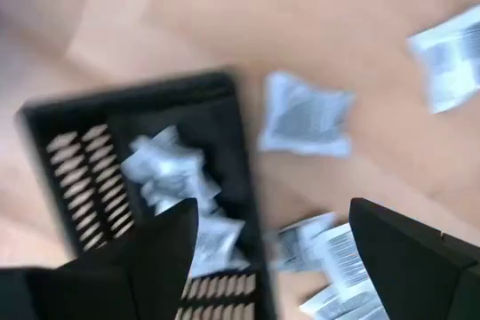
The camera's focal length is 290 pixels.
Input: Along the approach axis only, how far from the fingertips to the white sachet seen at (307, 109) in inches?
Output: 3.1 inches
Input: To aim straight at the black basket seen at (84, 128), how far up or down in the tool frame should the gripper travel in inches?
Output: up 0.6 inches
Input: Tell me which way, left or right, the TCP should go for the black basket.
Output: left
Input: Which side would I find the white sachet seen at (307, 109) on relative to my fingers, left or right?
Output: right
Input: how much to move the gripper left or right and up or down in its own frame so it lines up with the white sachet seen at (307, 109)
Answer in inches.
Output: right 0.9 inches / up 1.0 inches
